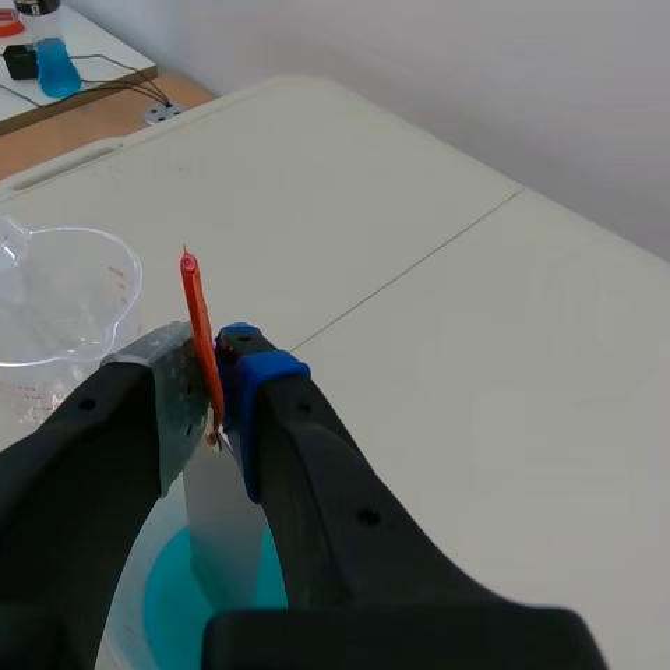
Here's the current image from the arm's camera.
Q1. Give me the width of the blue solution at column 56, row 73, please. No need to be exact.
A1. Just about 6 cm.

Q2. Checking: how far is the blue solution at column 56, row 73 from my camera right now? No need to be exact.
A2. 92 cm.

